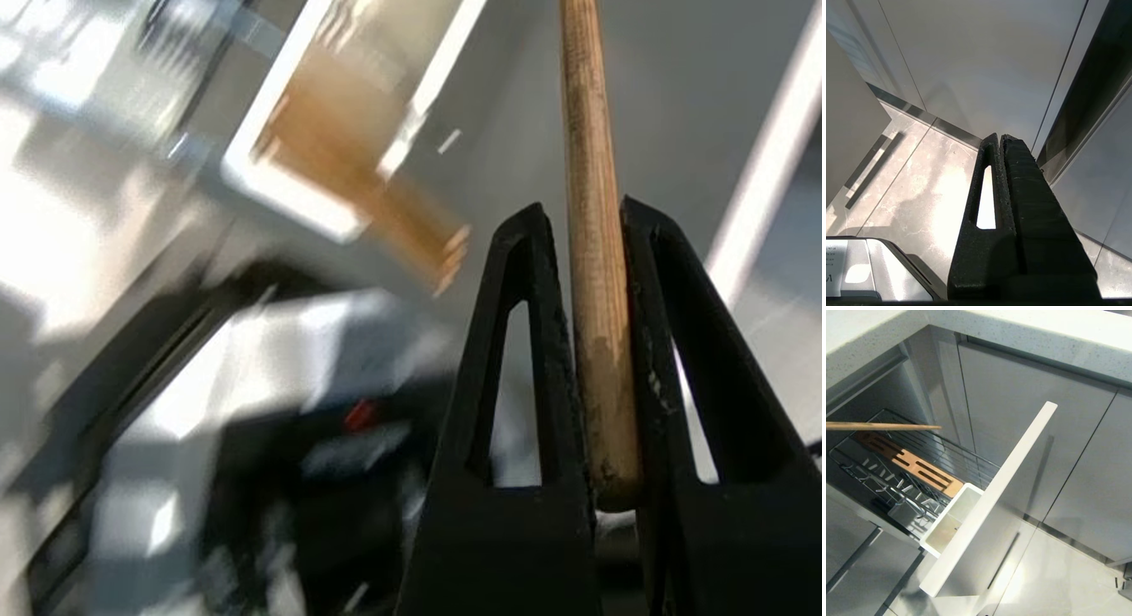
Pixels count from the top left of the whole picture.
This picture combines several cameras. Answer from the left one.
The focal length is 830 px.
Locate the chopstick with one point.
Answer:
[588, 126]

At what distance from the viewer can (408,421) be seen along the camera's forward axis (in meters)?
0.855

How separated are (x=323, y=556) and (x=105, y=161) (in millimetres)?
489

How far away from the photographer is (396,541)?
2.782 feet

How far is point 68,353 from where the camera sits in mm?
959

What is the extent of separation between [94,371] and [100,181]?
210mm

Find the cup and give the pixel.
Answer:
(372, 48)

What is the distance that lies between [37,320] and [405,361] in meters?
0.407

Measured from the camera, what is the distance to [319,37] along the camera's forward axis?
1.377ft

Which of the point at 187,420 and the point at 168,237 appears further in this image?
the point at 168,237

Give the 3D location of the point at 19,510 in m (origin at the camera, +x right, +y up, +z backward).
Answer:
(-0.420, -0.219, -0.964)

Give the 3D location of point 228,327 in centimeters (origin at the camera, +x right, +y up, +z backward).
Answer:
(-16.5, -1.7, -78.1)

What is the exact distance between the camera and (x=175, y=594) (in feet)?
2.587

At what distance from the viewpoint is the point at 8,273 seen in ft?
3.067

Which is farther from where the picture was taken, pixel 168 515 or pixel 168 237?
pixel 168 237

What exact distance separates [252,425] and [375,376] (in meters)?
0.126

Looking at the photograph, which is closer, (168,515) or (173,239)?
(168,515)

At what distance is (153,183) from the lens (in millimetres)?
972

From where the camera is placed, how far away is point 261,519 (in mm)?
814
